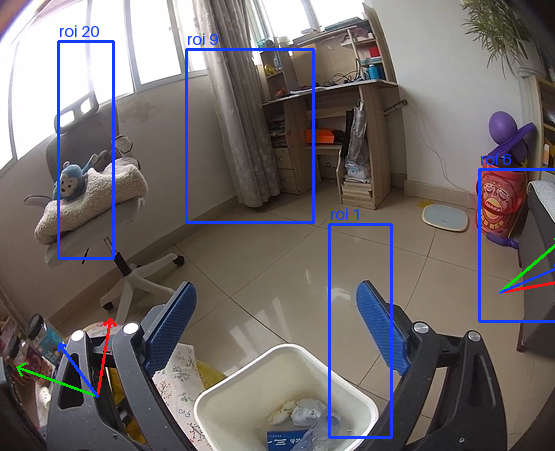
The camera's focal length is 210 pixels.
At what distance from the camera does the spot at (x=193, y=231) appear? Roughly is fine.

1.4 m

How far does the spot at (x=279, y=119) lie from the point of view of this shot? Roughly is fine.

1.4 m

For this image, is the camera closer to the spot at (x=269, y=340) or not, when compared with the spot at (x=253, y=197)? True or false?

true

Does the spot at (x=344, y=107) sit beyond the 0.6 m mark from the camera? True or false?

true

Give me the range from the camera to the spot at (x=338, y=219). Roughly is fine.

1.2 m

